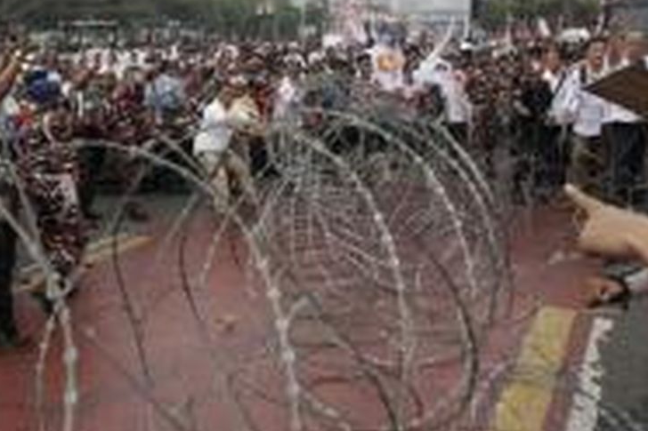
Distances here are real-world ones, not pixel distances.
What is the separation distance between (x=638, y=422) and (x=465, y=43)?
14.4 metres

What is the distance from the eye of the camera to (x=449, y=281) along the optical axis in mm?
3157

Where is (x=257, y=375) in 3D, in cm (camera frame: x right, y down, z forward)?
(-36, 86, 594)

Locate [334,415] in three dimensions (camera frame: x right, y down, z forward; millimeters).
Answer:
(27, 539, 2998)

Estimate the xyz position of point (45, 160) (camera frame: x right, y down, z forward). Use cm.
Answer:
(-194, -38, 760)

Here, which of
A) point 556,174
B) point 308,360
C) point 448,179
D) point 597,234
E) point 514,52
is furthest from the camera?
point 514,52

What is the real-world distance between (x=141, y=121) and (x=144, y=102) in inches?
67.3

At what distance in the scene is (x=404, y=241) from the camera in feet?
17.3

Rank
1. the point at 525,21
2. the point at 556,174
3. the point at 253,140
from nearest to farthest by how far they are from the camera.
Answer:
1. the point at 253,140
2. the point at 556,174
3. the point at 525,21

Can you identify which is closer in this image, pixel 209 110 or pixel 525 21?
pixel 209 110

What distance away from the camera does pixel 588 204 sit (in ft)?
7.46

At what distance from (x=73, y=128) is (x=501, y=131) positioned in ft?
22.0

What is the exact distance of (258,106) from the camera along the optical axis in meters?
12.6

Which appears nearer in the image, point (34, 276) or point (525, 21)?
point (34, 276)

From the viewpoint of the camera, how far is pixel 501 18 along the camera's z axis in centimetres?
7409

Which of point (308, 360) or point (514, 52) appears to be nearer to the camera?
point (308, 360)

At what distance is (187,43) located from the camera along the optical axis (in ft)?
166

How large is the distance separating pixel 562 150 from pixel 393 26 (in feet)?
57.1

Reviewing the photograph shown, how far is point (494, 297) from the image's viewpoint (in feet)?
12.3

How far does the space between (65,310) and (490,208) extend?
251cm

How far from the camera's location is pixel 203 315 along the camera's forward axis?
7624 mm

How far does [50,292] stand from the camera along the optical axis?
2308mm

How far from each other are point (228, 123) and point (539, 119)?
8.97 metres
